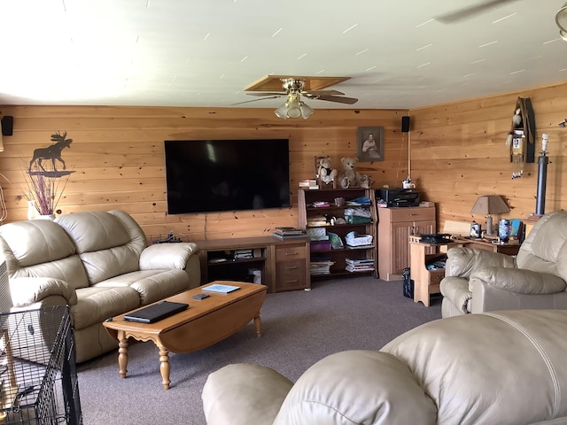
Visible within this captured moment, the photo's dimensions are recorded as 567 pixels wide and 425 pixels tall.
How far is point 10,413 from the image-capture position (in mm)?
2018

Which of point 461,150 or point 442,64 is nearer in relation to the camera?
point 442,64

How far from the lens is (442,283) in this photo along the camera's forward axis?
3963 millimetres

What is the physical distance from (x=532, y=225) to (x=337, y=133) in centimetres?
265

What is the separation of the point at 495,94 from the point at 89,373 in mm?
4634

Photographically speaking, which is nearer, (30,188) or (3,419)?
(3,419)

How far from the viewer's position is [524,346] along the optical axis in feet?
2.83

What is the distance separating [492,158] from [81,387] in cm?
446

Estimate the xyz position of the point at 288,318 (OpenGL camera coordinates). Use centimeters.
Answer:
(5, -101, -451)

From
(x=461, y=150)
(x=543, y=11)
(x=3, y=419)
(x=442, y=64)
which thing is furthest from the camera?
(x=461, y=150)

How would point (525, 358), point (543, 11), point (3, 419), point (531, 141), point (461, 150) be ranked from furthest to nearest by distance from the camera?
1. point (461, 150)
2. point (531, 141)
3. point (543, 11)
4. point (3, 419)
5. point (525, 358)

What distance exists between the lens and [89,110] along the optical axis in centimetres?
516

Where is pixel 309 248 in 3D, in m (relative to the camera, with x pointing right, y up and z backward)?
(0.31, -0.43, -5.60)

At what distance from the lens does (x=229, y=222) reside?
574cm

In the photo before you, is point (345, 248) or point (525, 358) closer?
point (525, 358)

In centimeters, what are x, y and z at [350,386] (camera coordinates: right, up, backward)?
(11, -30, -80)

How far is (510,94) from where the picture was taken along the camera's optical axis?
4828 millimetres

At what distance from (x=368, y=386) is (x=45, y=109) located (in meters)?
5.16

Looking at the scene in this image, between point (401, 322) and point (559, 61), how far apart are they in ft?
8.04

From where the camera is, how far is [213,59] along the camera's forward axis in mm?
3148

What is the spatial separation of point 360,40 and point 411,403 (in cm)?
233

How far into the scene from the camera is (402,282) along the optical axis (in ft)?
18.0

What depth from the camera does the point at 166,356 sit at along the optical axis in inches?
123
